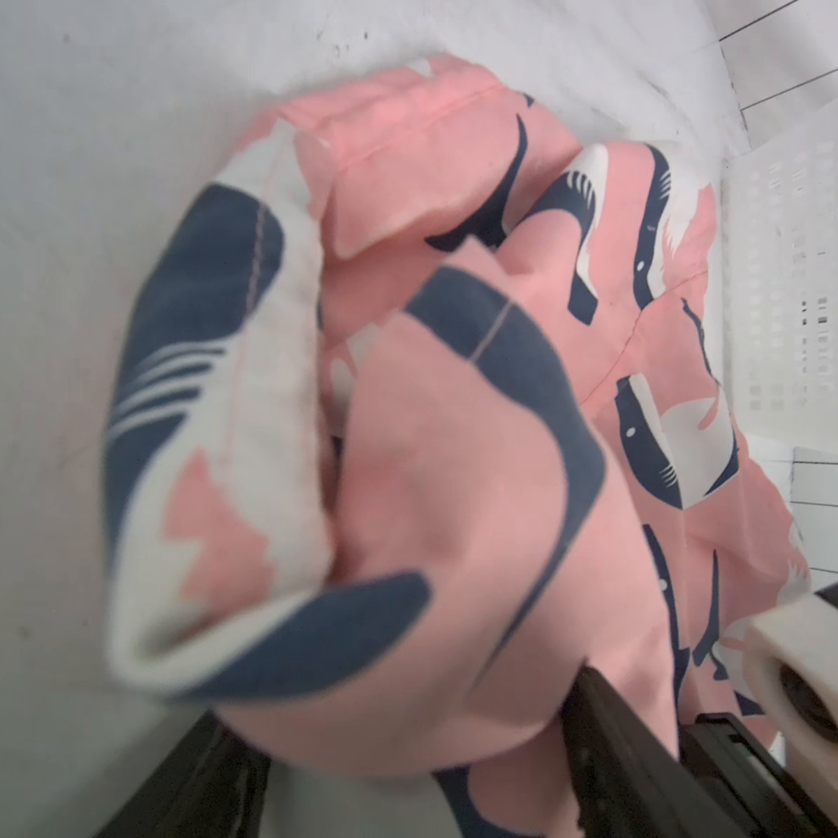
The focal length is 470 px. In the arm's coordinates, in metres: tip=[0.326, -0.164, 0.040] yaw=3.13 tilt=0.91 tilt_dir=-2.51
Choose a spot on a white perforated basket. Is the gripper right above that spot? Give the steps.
White perforated basket: pixel (829, 290)
Where the gripper would land: (320, 646)
Offset right in the picture ≈ 0.365 m
Offset up in the picture ≈ 0.135 m
Picture right, in the arm's axes = (cos(yaw), sin(yaw)) = (cos(3.13), sin(3.13)) = (-1.000, 0.012)
Picture up, in the arm's axes = (-sin(yaw), cos(yaw)) = (-0.012, -1.000)
Move = offset right × picture right + offset up × picture up = 0.365 × (-1.000, 0.012) + 0.135 × (-0.012, -1.000) = (-0.367, -0.131) m
New position = tip + move = (0.326, -0.164) + (-0.367, -0.131) = (-0.041, -0.295) m
Length of the move = √((-0.367)² + (-0.131)²) = 0.390 m
Lined up (within 0.02 m)? 0.390 ≥ 0.02, so no
